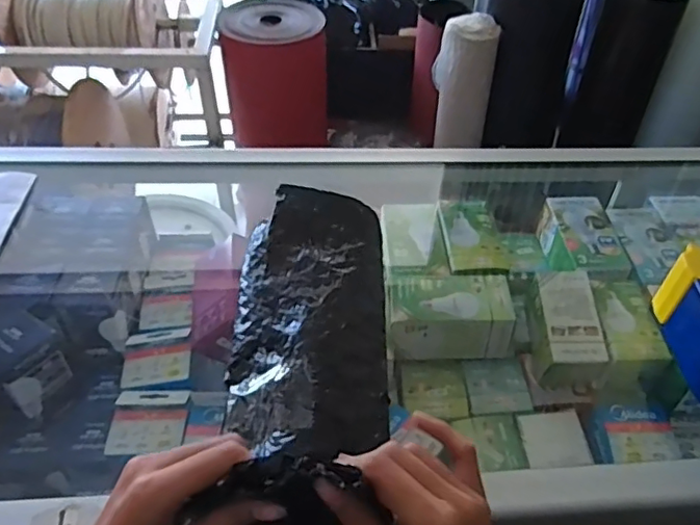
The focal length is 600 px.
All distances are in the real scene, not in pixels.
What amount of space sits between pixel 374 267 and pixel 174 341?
0.261m

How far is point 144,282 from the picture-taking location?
25.94 inches

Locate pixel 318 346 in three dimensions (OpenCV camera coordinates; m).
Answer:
(-0.018, 0.051, 0.369)

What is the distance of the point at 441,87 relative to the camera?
4.603 feet

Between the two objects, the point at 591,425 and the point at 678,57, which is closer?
the point at 591,425

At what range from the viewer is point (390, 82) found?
174.3cm

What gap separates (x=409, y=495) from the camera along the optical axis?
0.275 m

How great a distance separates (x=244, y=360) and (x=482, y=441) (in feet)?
0.830

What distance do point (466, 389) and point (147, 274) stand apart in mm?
361

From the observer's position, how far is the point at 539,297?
0.577 metres

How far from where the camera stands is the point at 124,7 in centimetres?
136.9

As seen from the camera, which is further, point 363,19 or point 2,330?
point 363,19

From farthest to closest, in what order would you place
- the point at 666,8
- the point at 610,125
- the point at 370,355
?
the point at 610,125, the point at 666,8, the point at 370,355

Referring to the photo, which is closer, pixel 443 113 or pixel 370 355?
pixel 370 355

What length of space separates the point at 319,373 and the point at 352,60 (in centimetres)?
151.1

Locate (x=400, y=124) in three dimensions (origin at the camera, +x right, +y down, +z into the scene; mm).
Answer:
(154, -410, 1772)

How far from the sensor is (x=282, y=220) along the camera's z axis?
44.3cm

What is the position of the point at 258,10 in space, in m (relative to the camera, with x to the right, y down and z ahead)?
(-0.216, -0.605, 1.468)

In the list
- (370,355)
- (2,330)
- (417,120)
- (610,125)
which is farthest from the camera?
(417,120)

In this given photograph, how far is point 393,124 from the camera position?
5.836 feet

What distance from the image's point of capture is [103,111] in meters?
1.414

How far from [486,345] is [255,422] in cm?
28.8

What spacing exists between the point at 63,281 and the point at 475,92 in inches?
40.84
